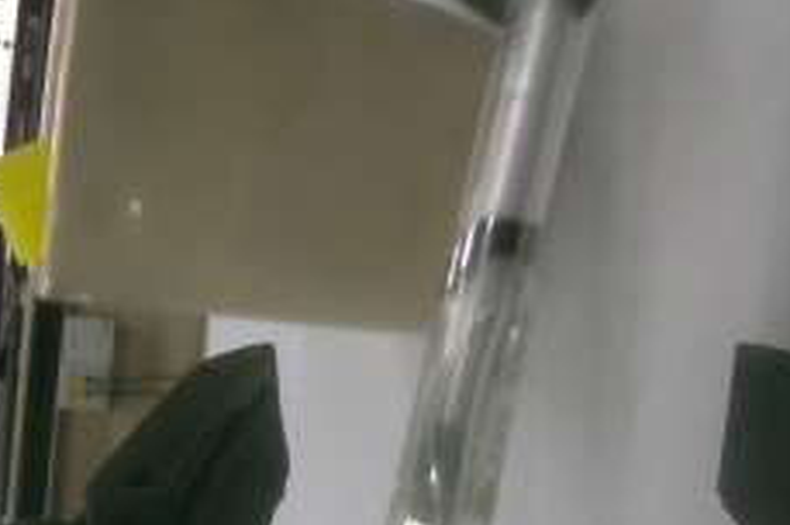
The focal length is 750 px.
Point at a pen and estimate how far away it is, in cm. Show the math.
Position in the image: (443, 502)
Endpoints: (441, 313), (525, 333)
Span in pixels = √((525 - 441)² + (333 - 313)²) = 86 px
True span ≈ 1.2 cm
Depth = focal length · true span / span in pixels = 750 · 1.2 / 86 = 10.5 cm
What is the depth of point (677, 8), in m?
0.16
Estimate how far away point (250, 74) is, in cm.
15.4
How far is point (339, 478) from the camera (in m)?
0.28
